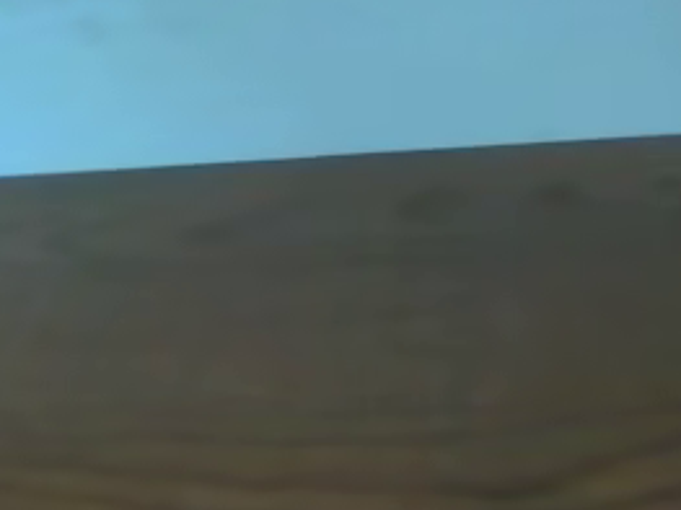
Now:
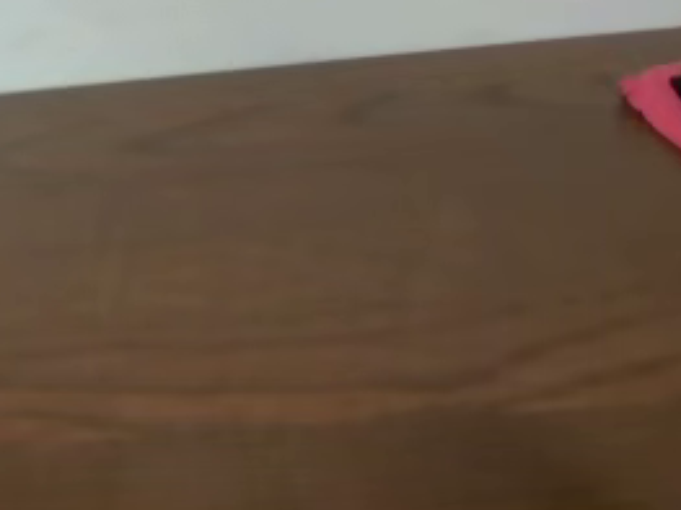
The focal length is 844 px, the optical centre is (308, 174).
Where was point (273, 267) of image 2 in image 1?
[336, 361]
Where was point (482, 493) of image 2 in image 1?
out of view
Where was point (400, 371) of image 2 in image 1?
[462, 476]
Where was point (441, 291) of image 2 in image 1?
[504, 394]
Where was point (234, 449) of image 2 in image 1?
out of view
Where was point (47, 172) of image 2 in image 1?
[119, 253]
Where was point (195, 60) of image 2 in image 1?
[263, 147]
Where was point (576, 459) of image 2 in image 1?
out of view
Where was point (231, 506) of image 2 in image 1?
out of view
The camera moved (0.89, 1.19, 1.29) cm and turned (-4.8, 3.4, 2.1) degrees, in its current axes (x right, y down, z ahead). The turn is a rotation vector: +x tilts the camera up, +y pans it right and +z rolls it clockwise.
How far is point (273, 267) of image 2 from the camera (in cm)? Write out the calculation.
Same point in image 1: (336, 361)
Lens distortion: small
With the camera's turn undone = (336, 361) rotated by (4.8, -3.4, -2.1) degrees = (291, 288)
Parallax in y = 288 - 267 = 21 px
Pixels from centre = 288 - 174 = 114 px
Depth = (focal length * move down - pixels from centre * move ahead) / parallax = (844 * 1.19 - 114 * 1.29) / 21 = (1004.36 - 147.06) / 21 = 857.3 / 21 = 40.8 cm
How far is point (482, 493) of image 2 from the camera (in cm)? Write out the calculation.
Same point in image 1: out of view, so can't triangulate
Depth by eye: about 28.6 cm
